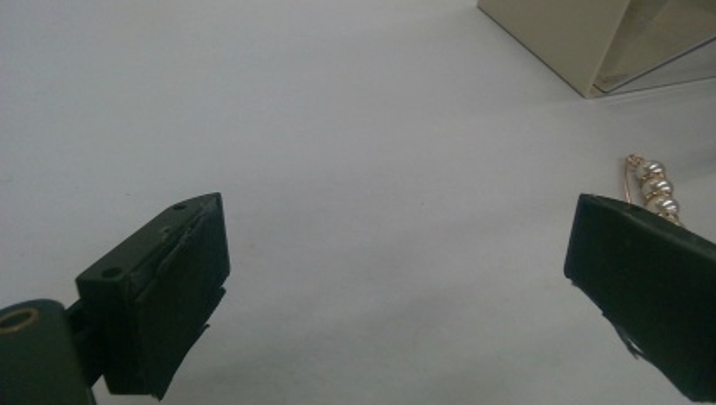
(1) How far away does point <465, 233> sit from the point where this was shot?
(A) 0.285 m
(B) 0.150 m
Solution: B
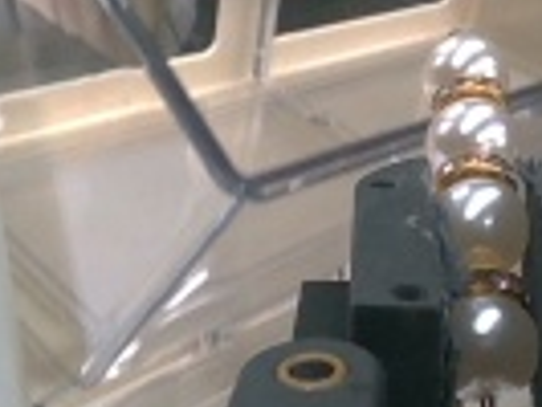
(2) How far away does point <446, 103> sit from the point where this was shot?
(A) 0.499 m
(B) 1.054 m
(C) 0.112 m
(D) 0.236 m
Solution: C
